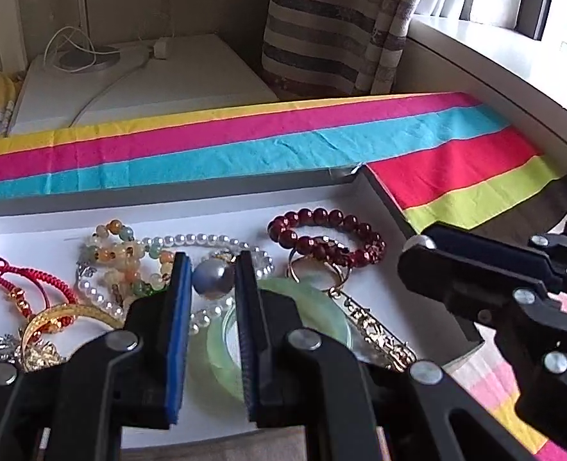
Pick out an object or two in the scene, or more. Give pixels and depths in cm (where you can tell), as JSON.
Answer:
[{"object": "mixed stone bead bracelet", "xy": [119, 252]}, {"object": "grey pearl pendant", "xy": [211, 277], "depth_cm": 12.3}, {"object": "striped cloth", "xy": [150, 144], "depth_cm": 33.6}]

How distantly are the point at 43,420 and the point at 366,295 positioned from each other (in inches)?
8.38

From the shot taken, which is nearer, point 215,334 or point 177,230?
point 215,334

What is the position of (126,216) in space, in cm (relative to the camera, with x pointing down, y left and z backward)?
(-0.8, 10.7, -25.6)

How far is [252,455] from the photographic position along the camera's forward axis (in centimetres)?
17.3

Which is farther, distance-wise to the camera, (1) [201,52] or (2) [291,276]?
(1) [201,52]

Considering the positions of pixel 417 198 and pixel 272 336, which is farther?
pixel 417 198

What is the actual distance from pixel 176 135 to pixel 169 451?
0.28m

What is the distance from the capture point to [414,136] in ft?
1.35

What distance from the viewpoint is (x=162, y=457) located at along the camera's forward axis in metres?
0.16

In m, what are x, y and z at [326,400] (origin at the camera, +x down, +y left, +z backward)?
(0.032, -0.009, -0.069)

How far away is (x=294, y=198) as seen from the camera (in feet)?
0.98

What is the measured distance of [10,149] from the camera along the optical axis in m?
0.30

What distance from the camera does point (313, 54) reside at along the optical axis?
76.3 centimetres

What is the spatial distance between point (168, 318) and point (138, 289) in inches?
5.32

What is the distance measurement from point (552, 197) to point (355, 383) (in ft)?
1.38

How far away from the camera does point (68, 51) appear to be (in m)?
0.78

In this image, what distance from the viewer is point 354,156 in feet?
1.21
